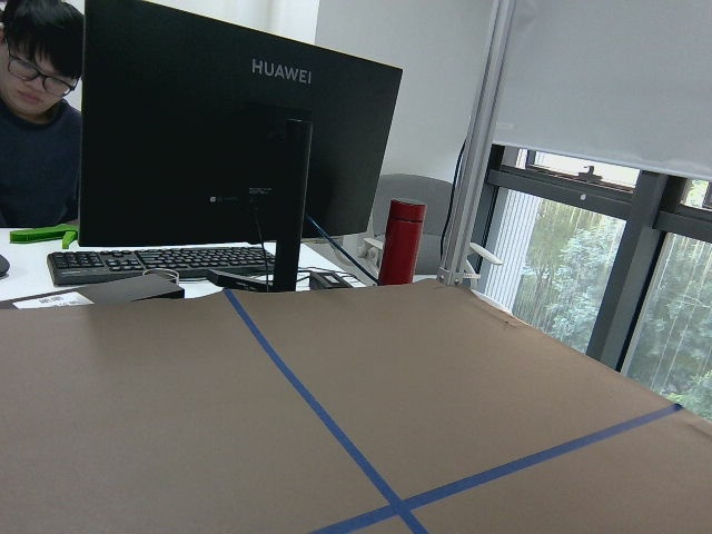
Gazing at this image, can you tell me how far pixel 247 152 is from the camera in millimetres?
772

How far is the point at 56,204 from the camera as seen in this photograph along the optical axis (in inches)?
47.12

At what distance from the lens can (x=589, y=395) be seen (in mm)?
569

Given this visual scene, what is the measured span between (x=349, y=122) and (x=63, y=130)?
0.693 meters

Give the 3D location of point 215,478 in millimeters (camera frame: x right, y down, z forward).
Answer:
(-100, 151, 363)

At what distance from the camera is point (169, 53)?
25.65 inches

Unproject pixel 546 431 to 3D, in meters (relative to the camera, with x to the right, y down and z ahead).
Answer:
(0.181, 0.158, 0.488)

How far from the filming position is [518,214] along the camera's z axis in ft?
8.189

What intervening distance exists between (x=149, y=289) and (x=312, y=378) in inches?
13.89

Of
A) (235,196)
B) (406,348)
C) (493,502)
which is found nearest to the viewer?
(493,502)

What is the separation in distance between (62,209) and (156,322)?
81.8 cm

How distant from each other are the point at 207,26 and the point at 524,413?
0.607 meters

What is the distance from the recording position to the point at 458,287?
855 mm

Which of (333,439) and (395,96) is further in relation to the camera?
(395,96)

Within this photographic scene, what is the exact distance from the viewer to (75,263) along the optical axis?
928 mm

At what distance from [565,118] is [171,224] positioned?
72.04 inches

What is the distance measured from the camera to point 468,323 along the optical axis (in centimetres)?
71.8

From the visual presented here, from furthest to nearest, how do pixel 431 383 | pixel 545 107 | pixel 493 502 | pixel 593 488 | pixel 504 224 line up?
pixel 504 224 → pixel 545 107 → pixel 431 383 → pixel 593 488 → pixel 493 502

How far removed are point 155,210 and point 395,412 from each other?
45.2 cm

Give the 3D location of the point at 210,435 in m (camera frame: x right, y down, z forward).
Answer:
(-0.115, 0.135, 0.406)

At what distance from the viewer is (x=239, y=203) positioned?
0.797 metres

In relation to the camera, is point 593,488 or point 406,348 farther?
point 406,348

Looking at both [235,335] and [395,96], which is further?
[395,96]
